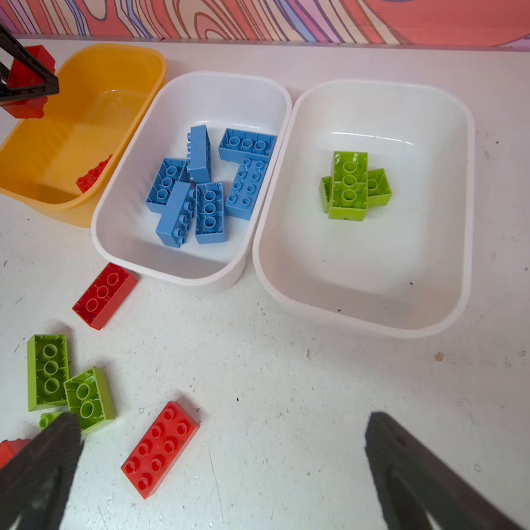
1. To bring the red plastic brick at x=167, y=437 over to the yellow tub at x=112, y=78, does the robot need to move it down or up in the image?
Up.
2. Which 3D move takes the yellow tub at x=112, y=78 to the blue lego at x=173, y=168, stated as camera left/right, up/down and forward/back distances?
Right: 10.5 centimetres, down: 15.1 centimetres, back: 9.4 centimetres.
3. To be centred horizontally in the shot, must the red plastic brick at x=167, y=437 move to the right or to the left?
Right.
